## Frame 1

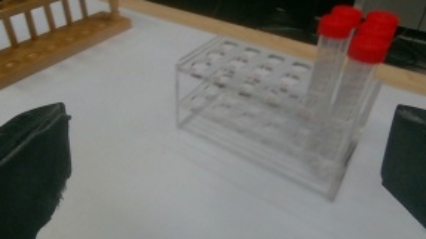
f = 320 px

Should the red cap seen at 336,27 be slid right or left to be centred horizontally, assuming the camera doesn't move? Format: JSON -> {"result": "left"}
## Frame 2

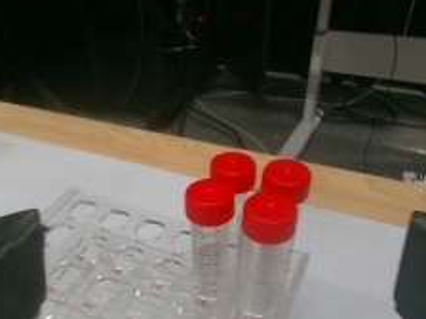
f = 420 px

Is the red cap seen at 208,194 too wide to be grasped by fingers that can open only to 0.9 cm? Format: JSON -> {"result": true}
